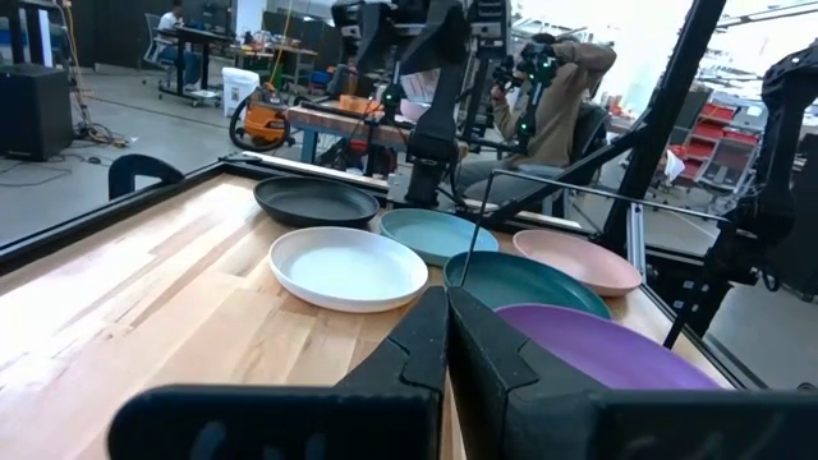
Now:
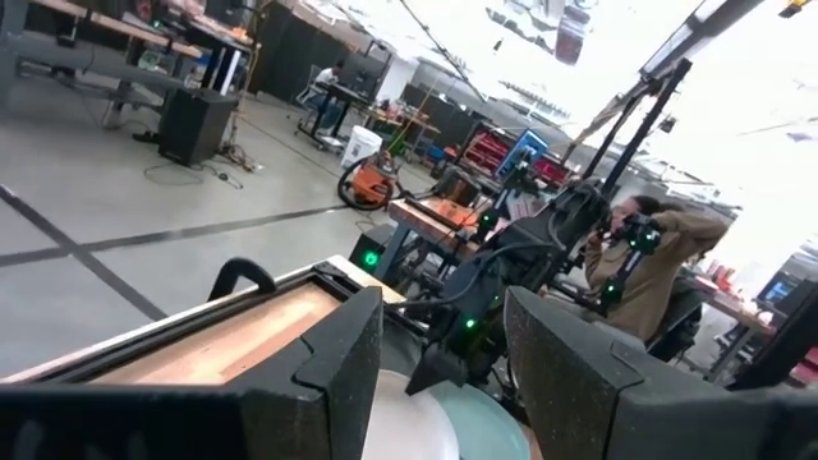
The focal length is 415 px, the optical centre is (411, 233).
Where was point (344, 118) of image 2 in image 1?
[208, 67]
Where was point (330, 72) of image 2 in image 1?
[171, 16]
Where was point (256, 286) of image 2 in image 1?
[158, 180]
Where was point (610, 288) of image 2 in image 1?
[523, 126]
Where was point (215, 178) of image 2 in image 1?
[85, 164]
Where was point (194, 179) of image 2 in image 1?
[59, 171]
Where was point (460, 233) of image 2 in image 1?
[369, 118]
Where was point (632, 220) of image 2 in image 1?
[528, 52]
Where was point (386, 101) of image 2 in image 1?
[247, 34]
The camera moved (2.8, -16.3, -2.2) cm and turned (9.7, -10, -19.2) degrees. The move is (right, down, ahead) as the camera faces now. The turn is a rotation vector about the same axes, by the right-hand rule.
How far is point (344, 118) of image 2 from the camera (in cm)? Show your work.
In image 1: (208, 67)
Lens distortion: small
With the camera's turn undone = (208, 67) rotated by (-9.7, 10, 19.2) degrees = (346, 111)
Parallax in y = 111 - 118 = -7 px, too small to triangulate
Estimated depth ≈ 590.6 cm
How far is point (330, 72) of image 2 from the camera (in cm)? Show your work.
In image 1: (171, 16)
Lens distortion: small
With the camera's turn undone = (171, 16) rotated by (-9.7, 10, 19.2) degrees = (333, 63)
Parallax in y = 63 - 72 = -9 px, too small to triangulate
Estimated depth ≈ 565.5 cm
